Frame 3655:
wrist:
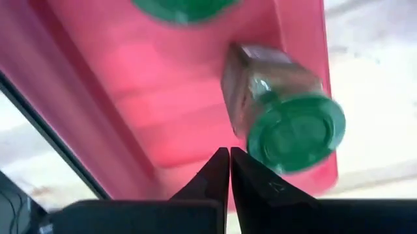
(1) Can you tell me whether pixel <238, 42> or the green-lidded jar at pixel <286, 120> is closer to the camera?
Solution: The green-lidded jar at pixel <286, 120>.
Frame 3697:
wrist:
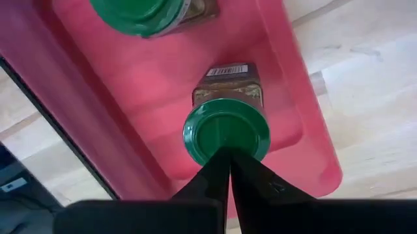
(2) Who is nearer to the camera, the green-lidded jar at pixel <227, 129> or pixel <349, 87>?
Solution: The green-lidded jar at pixel <227, 129>.
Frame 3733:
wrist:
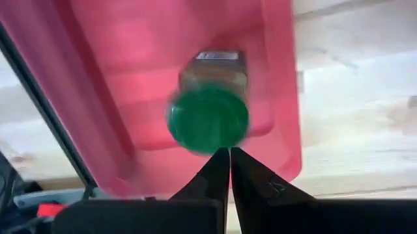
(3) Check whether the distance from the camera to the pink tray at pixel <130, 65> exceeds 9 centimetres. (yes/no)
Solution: Yes.
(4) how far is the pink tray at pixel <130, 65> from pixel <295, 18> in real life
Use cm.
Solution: 16.0 centimetres.
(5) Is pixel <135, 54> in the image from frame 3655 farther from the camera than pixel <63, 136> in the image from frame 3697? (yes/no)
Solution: No.
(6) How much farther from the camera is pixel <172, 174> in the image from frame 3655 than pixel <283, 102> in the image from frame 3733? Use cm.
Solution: 3.9 centimetres.
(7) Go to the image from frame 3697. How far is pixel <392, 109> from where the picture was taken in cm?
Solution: 19.5 centimetres.
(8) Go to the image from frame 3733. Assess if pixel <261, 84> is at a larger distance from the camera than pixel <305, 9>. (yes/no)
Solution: Yes.
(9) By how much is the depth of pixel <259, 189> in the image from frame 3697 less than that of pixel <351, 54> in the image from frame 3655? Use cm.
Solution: 11.8 centimetres.
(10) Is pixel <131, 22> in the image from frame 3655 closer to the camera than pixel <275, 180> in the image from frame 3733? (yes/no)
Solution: No.
